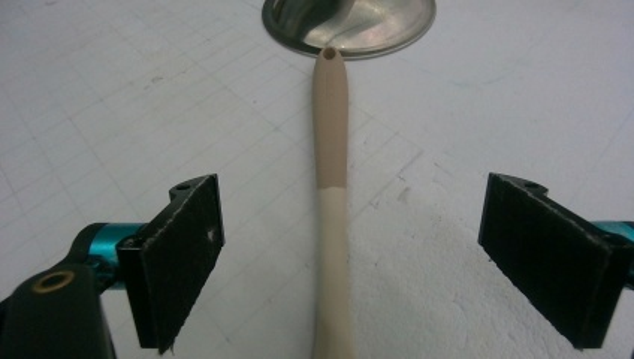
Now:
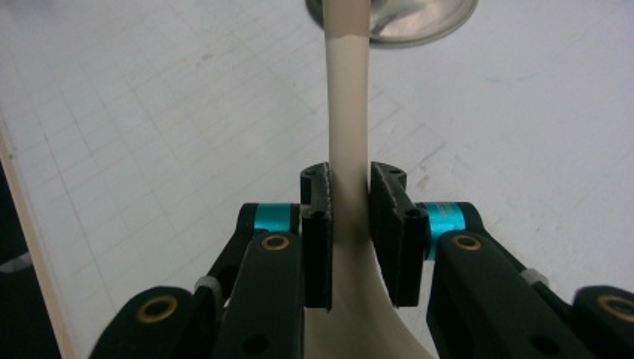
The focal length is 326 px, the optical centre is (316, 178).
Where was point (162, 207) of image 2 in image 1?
hidden
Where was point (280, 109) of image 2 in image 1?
[240, 128]
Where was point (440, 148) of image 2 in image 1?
[418, 157]
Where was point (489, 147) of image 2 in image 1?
[469, 151]
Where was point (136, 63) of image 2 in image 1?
[75, 90]
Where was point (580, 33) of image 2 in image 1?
[538, 37]
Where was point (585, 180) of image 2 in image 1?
[572, 177]
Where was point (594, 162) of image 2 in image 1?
[577, 158]
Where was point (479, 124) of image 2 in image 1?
[455, 129]
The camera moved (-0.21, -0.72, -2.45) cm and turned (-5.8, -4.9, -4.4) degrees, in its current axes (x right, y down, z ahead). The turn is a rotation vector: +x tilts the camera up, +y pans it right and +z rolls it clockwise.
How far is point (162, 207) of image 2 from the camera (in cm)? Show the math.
Match in image 1: hidden, so can't triangulate
Estimated depth ≈ 20.6 cm
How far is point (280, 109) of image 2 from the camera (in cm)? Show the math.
Match in image 1: (240, 128)
Lens distortion: small
With the camera's turn undone = (240, 128) rotated by (5.8, 4.9, 4.4) degrees = (273, 90)
Shift in y = 90 - 109 = -19 px
Pixels from centre = 90 - 178 = -88 px
Depth = (focal length × move down - pixels from centre × move ahead) / shift = (326 × (-0.72) - (-88) × (-2.45)) / (-19) = (-234.72 - 215.6) / (-19) = -450.32 / (-19) = 23.7 cm
